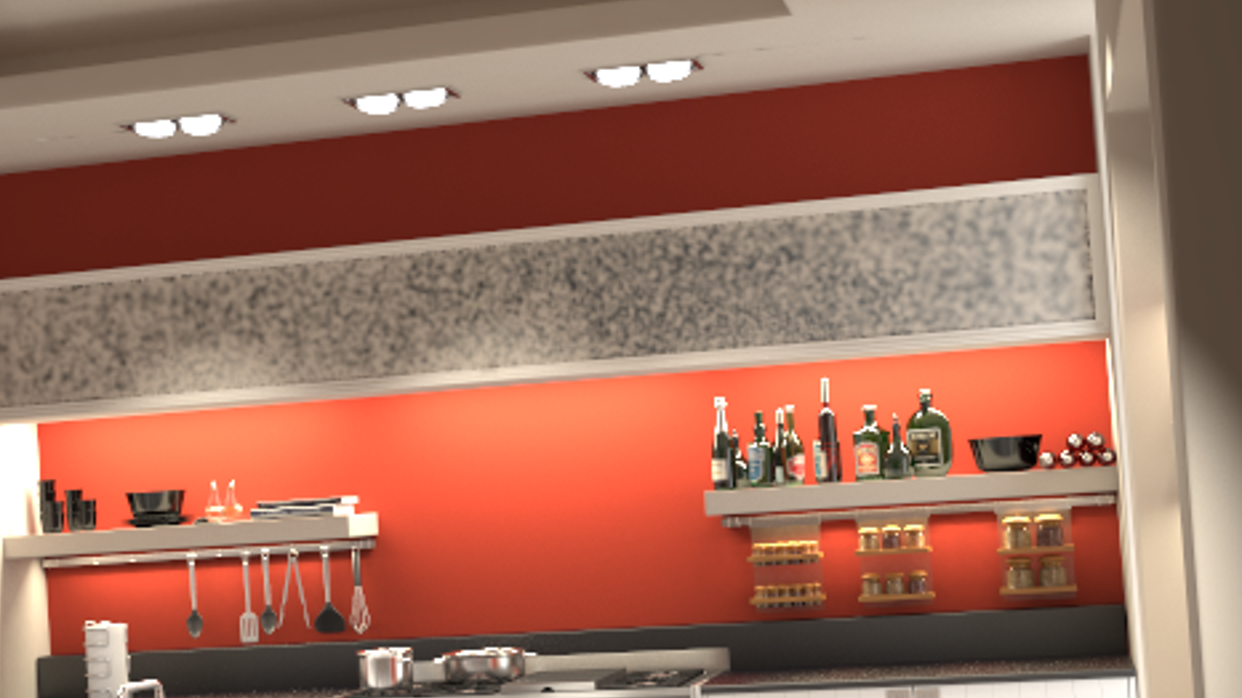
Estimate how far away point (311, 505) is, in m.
8.78
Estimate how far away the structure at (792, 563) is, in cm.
839.9
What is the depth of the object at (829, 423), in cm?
822.7
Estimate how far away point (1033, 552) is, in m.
8.10
